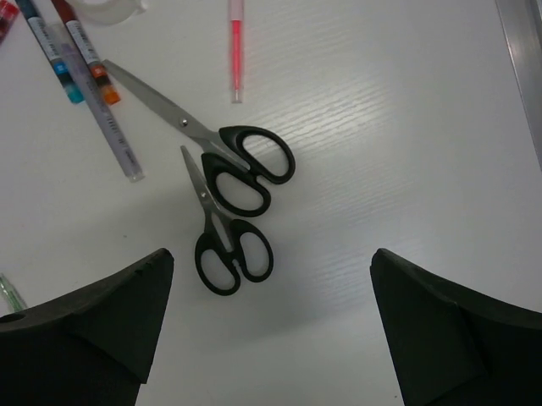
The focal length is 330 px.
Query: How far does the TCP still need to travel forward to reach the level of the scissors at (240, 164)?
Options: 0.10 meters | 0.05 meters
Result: 0.10 meters
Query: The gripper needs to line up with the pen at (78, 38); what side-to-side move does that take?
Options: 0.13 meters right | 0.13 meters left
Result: 0.13 meters left
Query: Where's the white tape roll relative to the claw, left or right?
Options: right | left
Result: left
